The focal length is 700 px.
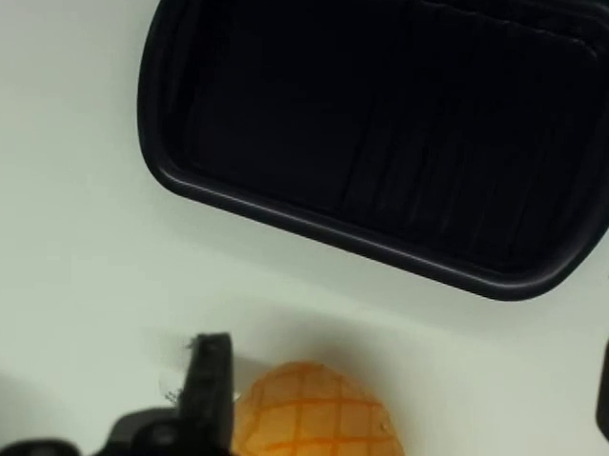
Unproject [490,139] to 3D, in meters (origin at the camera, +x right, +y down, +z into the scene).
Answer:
(0.097, -0.046, 0.373)

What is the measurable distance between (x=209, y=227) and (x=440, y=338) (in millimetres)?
146

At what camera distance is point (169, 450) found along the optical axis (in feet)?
0.357

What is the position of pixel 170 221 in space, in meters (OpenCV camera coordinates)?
(-0.080, -0.004, 0.413)

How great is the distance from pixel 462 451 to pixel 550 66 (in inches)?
8.22

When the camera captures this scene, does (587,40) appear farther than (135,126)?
No

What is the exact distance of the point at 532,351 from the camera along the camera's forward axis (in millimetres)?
373

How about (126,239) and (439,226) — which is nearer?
(439,226)

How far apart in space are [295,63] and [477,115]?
4.06 inches

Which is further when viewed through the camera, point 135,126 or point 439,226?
point 135,126

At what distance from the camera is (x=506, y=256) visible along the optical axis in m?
0.368

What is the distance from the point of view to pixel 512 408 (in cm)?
37.5

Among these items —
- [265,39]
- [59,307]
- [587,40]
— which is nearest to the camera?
[587,40]

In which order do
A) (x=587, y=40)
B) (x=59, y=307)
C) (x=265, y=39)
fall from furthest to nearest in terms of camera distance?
1. (x=59, y=307)
2. (x=265, y=39)
3. (x=587, y=40)

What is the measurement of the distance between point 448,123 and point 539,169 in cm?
5.3

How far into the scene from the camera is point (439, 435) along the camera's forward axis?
0.382 m

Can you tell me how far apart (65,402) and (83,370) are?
0.95 inches

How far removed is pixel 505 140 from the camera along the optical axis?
0.372 metres

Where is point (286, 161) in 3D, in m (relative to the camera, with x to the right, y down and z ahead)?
(-0.011, -0.037, 0.397)

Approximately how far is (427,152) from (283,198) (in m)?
0.081

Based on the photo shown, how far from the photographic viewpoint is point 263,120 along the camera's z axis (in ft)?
1.311

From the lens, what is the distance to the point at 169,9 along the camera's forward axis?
0.389m

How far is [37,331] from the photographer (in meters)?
0.429
